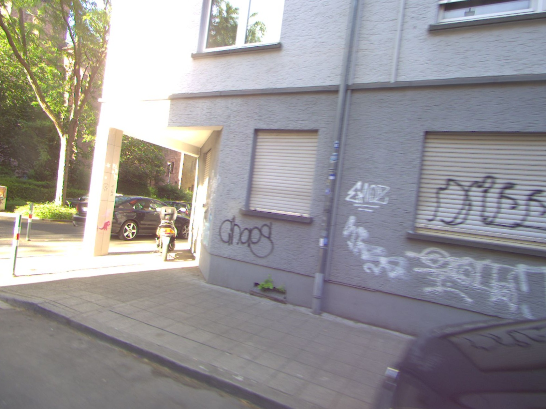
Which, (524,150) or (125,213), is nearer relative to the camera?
(524,150)

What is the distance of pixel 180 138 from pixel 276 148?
4.34m

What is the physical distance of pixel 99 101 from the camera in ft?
25.3

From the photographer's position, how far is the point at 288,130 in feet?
18.4

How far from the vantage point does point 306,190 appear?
17.8ft

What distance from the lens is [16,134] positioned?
65.2 feet

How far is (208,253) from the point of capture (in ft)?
21.0

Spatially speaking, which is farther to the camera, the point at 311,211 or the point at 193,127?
the point at 193,127

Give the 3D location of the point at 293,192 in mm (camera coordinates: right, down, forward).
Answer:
(340, -183, 5533)

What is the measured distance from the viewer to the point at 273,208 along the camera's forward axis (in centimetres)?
569

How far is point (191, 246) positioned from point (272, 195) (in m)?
4.92

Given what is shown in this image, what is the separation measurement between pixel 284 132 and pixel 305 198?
3.76ft

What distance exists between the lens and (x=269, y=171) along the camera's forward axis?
576 centimetres

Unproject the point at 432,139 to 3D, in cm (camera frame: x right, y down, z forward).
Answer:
(221, -87, 468)

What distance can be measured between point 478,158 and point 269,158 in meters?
3.08

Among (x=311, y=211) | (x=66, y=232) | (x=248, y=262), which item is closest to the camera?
(x=311, y=211)

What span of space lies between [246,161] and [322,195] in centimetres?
153

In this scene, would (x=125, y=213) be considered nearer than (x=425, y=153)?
No

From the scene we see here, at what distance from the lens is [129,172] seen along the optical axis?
29244 mm

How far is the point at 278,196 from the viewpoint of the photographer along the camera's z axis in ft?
18.5

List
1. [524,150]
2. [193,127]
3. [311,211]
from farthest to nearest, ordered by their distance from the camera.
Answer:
[193,127] → [311,211] → [524,150]

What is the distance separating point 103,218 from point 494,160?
7499 millimetres

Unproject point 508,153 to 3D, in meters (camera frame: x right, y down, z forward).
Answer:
(2.99, -0.62, 4.28)
